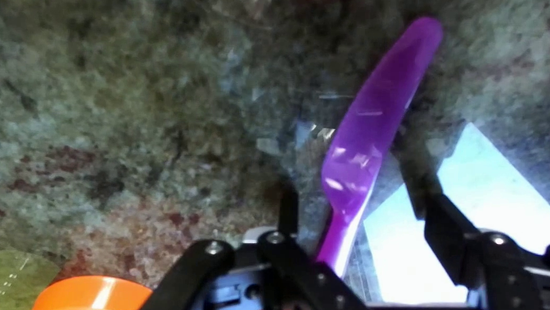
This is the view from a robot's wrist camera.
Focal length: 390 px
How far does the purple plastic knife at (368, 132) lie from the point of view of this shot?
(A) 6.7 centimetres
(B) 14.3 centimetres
(B)
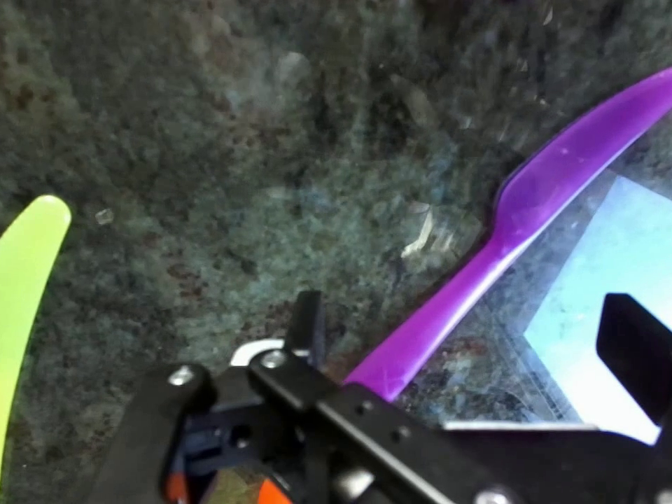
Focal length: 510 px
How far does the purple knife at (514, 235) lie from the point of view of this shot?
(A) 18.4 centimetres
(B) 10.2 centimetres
(A)
